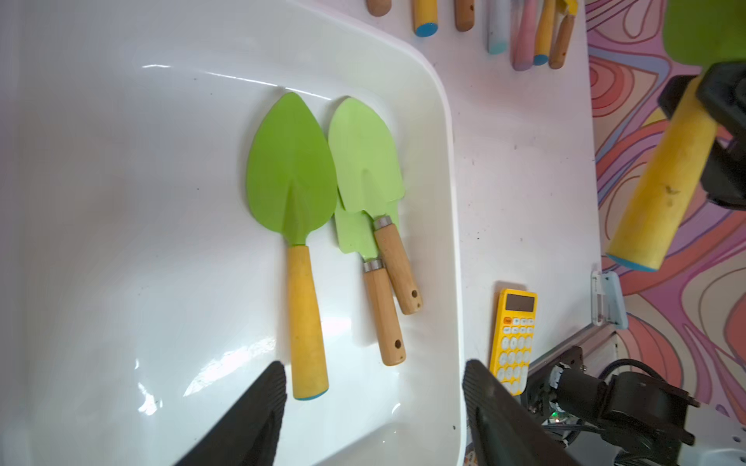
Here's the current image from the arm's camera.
**If a function returns true when its first argument is nearer the camera, does `check(the shovel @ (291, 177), the calculator)` return true?
a) no
b) yes**
b

**If a grayscale depth render shows close things white and distant things black, which would be blacker, the shovel or the calculator?
a) the calculator
b) the shovel**
a

**Which way must the camera pan, right or left, for the calculator to arrive at the middle of the frame?
a) right
b) left**
a

**Which half of the picture (left or right) would you mask so that the calculator disappears?
a) right
b) left**
a

**If you swept your eyes down from the top edge of the picture, which of the calculator or the shovel would you come to first?
a) the calculator
b) the shovel**
b

